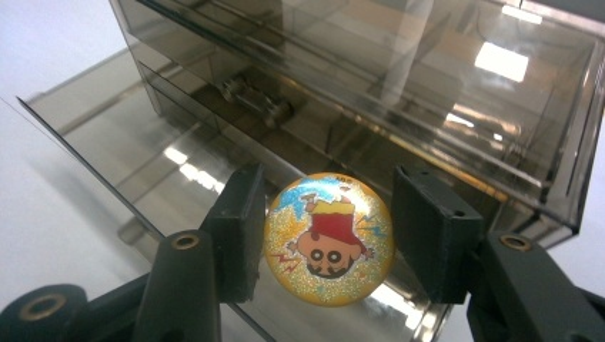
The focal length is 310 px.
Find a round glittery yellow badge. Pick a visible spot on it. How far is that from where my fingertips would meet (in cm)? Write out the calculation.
Where the fingertips would meet: pixel (326, 188), depth ≈ 11.2 cm
Round glittery yellow badge: pixel (328, 228), depth ≈ 8.3 cm
Ahead = object depth - fingertip depth = 8.3 - 11.2 = -2.9 cm
Right of the fingertips ≈ -0.2 cm
Down from the fingertips ≈ 0.9 cm
Distance = √(ahead² + right² + down²) = √((-2.9)² + (-0.2)² + 0.9²) = 3.0 cm
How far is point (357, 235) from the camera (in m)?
0.08
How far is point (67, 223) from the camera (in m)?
0.19
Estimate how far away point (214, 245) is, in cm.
7.0
